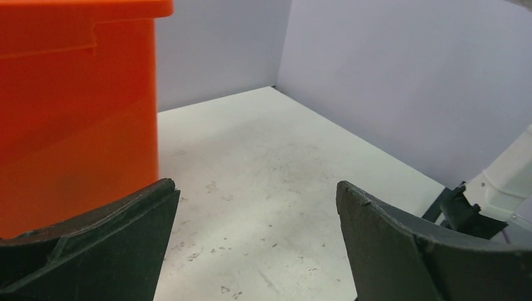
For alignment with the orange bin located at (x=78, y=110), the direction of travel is left.
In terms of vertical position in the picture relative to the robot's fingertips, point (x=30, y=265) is further down.
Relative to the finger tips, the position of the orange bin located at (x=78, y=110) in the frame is higher.
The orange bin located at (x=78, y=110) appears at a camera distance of 11.2 in.
